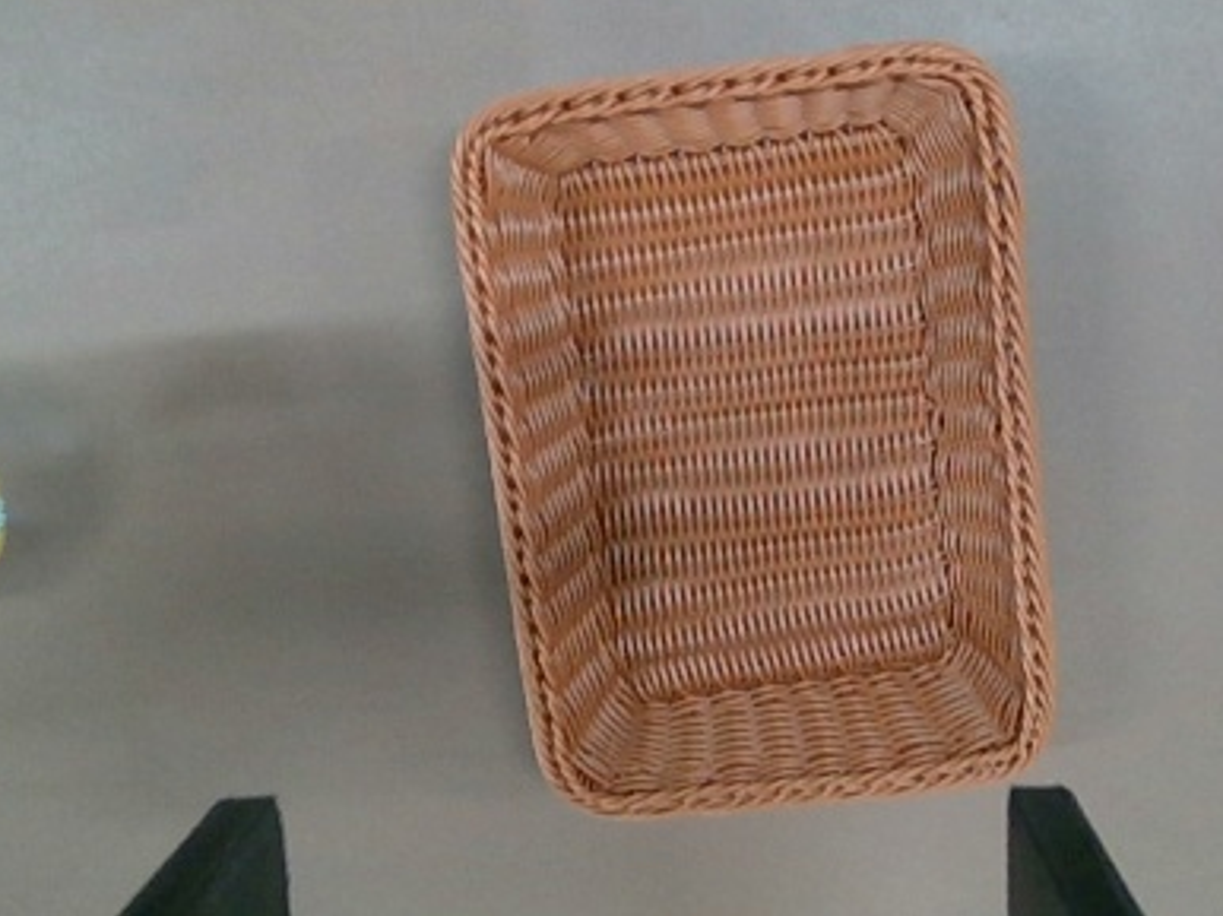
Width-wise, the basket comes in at 23.9 centimetres.
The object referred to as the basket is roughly 33.6 centimetres long.
